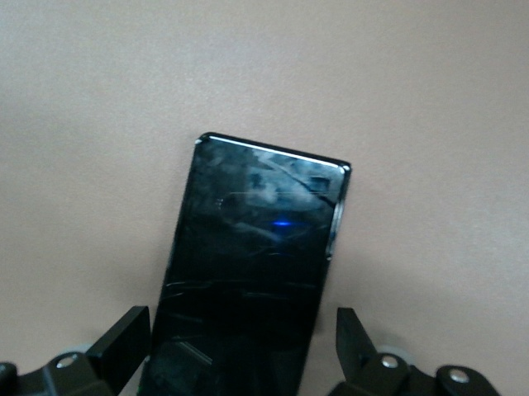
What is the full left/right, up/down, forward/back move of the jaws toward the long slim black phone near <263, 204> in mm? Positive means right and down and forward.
9, -59, -13
